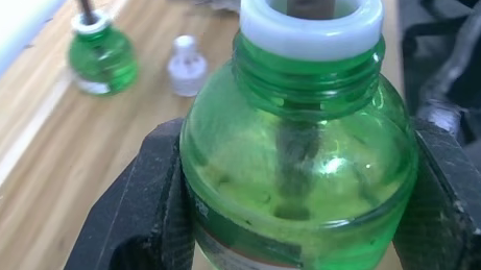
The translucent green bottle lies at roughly 6 cm from the camera.
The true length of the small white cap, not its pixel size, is 4 cm.
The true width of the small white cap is 3 cm.
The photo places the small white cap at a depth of 27 cm.
